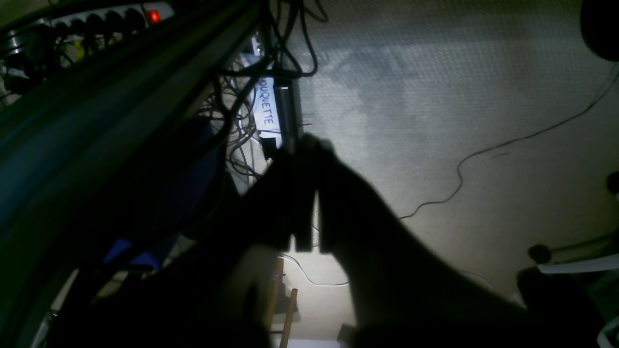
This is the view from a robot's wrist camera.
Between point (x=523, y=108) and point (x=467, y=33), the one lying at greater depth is point (x=523, y=108).
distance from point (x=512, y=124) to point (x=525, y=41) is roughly 23.8cm
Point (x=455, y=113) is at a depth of 78.2cm.
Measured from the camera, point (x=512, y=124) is 79.2cm away.
